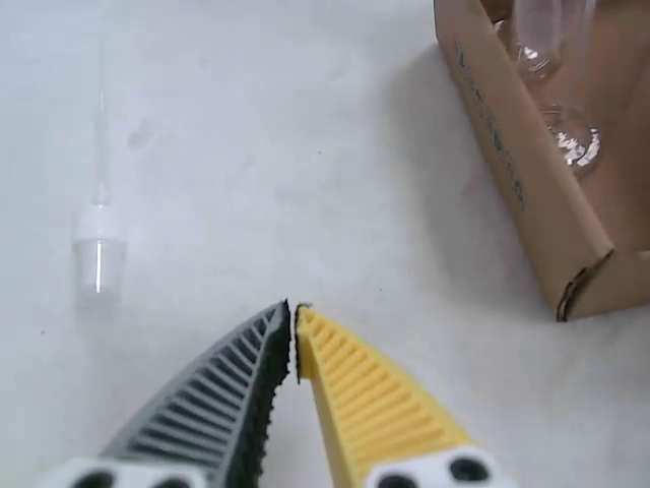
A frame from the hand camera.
Which is nearer to the camera, would you say: the spot at (239, 189) or the spot at (369, 416)? Tell me briefly. The spot at (369, 416) is nearer.
What is the true 3D distance from the spot at (88, 427) to the spot at (526, 415) in inches? Tell me briefly. It comes to 7.6in.
From the spot at (115, 366), how far is the spot at (369, 416) in inches? Tell me briefly. approx 6.9in
Give me the depth of the spot at (526, 415). Report lengths in inches. Tell me briefly. It's 7.3in away.
Which one is less deep in the scene, the spot at (453, 144) or the spot at (298, 324)? Tell me briefly. That's the spot at (298, 324).
